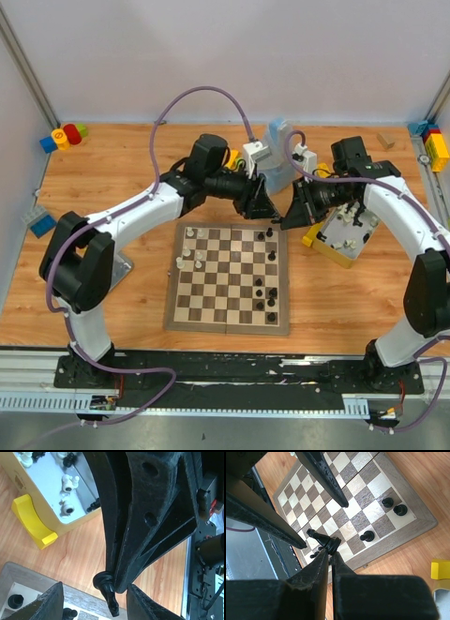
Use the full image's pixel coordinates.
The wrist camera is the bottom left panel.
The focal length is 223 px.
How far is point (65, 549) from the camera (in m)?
0.35
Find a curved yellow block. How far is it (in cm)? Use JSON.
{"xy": [33, 521], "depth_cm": 32.5}
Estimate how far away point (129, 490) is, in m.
0.13
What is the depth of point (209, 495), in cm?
12.3
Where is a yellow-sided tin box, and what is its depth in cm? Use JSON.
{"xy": [10, 467], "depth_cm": 31.8}
